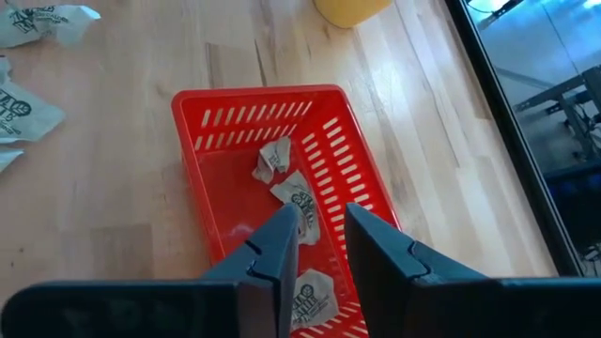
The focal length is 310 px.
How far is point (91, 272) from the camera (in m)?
0.15
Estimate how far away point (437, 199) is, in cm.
30.6
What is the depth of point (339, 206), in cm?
21.7
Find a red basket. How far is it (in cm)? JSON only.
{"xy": [230, 120], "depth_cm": 17.8}
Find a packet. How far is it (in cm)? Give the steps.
Pixel: (291, 192)
Edge pixels: (285, 180), (318, 240)
Size in pixels = sqrt((318 - 285)**2 + (240 - 180)**2) = 68 px
Real size ~ 4.7 cm
Depth = focal length * real size / size in pixels = 310 * 4.7 / 68 = 21.4 cm
